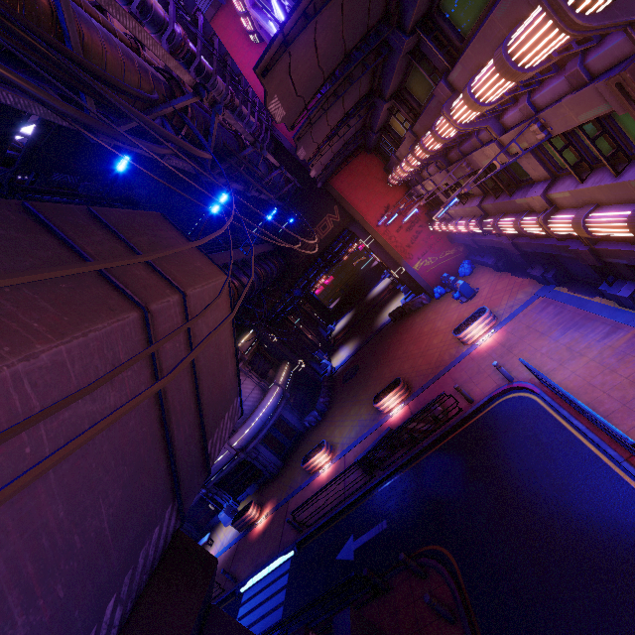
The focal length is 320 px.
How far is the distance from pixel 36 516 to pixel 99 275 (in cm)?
360

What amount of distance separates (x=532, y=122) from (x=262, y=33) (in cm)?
1943

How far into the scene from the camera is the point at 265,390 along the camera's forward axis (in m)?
26.0

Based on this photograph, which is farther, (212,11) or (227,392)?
(212,11)

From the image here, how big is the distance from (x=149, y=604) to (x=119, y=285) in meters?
5.65

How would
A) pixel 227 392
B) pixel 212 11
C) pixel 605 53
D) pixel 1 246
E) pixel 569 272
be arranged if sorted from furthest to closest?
pixel 212 11, pixel 569 272, pixel 227 392, pixel 605 53, pixel 1 246

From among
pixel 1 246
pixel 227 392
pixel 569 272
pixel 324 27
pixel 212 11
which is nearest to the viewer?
pixel 1 246

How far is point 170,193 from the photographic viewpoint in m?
20.9

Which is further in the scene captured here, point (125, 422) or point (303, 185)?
point (303, 185)

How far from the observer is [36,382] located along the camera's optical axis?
3.71m

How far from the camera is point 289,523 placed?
16.5 metres

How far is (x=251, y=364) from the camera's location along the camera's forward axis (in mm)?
28172

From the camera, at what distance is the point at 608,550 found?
24.0 feet

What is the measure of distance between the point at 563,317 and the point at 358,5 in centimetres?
1335

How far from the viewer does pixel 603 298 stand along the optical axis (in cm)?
1247

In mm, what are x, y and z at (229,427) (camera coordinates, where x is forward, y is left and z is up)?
(9977, 2759, -3445)

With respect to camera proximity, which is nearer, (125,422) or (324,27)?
(125,422)

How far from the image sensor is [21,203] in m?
5.36

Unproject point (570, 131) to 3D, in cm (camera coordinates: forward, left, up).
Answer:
(823, -655, 482)

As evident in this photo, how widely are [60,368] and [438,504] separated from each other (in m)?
12.6

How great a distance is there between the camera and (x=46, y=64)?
152 inches

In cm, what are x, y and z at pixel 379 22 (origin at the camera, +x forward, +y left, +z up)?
(902, -176, 839)

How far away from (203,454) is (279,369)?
21.1 metres
